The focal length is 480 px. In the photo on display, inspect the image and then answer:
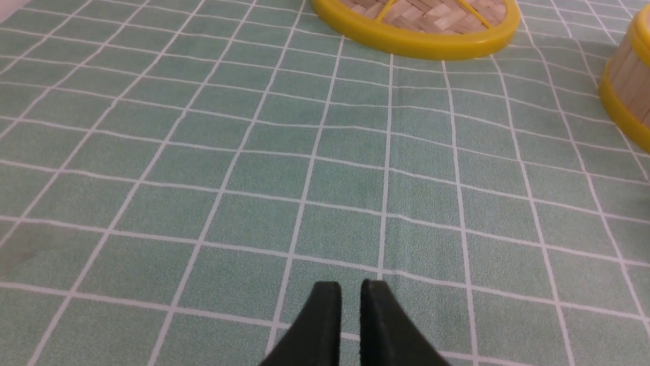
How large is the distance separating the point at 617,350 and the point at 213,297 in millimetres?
204

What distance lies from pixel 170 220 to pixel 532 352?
0.202 metres

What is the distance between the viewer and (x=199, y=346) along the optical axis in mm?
216

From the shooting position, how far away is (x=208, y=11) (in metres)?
0.469

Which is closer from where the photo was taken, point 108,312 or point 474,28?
point 108,312

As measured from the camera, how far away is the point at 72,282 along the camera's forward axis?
23.8cm

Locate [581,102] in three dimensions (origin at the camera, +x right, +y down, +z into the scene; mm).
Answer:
(223, -70, 419)

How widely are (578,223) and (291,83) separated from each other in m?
0.232

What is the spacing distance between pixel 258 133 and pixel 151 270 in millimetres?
128

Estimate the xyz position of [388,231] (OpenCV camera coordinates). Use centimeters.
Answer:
(3.8, 2.8, 28.4)

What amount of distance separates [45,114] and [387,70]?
26.5 cm

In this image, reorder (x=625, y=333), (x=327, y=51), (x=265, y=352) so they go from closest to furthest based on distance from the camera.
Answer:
(x=265, y=352)
(x=625, y=333)
(x=327, y=51)

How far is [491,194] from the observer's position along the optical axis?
1.042ft

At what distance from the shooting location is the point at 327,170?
317mm

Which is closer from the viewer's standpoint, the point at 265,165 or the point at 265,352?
the point at 265,352

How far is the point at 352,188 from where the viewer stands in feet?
1.006

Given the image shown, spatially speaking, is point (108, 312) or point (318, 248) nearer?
point (108, 312)

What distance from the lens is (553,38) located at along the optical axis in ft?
1.667

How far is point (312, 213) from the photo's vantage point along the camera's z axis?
0.288 m

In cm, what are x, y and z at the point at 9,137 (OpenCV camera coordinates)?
(-19.8, -2.8, 30.8)

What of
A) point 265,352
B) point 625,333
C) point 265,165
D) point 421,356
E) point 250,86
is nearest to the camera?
point 421,356

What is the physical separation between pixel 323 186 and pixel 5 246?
0.174 m

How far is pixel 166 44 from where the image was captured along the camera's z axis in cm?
41.6
